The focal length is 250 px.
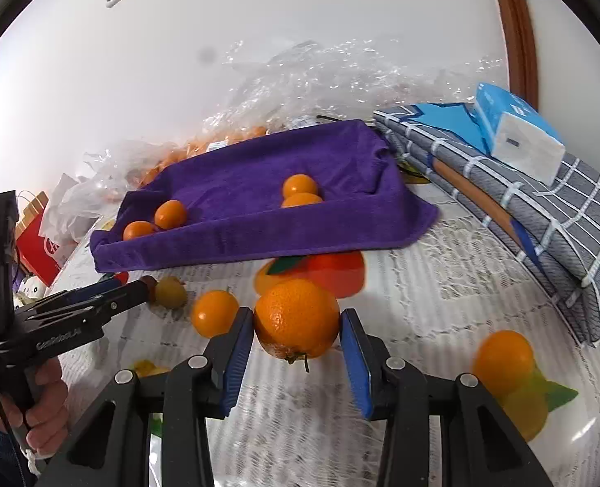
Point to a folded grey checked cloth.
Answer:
(538, 201)

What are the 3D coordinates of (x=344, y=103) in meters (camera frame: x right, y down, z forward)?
(0.073, -0.231, 0.366)

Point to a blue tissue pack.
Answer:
(514, 132)

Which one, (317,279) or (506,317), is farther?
(317,279)

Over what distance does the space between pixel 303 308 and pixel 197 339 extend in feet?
0.337

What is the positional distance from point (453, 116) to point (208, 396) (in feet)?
1.212

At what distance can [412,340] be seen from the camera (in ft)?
0.413

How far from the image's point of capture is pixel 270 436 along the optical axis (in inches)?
4.02

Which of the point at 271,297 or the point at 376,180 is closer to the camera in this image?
the point at 271,297

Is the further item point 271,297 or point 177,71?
point 177,71

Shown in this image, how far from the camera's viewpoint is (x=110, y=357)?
15.8cm

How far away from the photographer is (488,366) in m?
0.085

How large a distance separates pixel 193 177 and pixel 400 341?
0.371 metres

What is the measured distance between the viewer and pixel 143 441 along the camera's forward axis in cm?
4.1

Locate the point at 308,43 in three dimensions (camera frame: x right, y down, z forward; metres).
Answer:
(0.017, -0.372, 0.360)

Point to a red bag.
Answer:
(39, 246)

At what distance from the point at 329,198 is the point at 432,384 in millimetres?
191

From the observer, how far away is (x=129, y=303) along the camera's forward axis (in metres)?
0.159

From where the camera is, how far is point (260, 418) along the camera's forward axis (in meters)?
0.111

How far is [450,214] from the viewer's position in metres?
0.190
